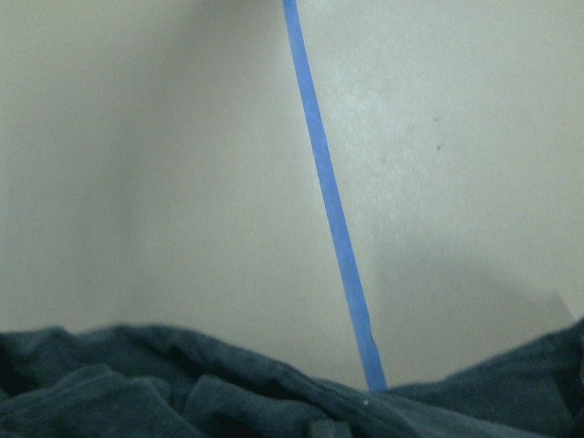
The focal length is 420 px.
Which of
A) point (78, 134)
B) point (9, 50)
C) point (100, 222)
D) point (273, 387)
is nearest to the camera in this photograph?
point (273, 387)

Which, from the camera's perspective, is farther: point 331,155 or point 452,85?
point 452,85

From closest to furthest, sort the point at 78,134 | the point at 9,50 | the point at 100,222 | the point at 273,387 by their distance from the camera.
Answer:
the point at 273,387
the point at 100,222
the point at 78,134
the point at 9,50

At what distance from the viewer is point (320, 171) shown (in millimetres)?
261

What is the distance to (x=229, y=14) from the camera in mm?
310

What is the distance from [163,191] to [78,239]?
0.06m

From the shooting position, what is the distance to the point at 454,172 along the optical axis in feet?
0.85

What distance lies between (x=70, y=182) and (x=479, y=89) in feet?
0.89

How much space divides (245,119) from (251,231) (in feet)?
0.26

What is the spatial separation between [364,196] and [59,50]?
0.24 metres

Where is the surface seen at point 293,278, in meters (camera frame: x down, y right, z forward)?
(0.034, 0.000, 0.235)

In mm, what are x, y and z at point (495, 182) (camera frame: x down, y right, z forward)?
(-22, 124, 258)

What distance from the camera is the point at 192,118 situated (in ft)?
0.91

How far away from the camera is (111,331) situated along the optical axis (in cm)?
23.9

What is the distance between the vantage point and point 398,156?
0.27 m

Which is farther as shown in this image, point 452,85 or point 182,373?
point 452,85

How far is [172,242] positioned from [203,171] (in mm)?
49

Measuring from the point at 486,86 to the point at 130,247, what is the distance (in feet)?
0.83

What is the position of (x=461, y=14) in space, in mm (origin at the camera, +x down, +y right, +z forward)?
(-150, 124, 310)

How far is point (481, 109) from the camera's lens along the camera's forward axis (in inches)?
10.95

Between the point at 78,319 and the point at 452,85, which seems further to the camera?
the point at 452,85

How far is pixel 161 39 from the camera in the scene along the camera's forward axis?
0.30 m

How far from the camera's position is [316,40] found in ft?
0.98
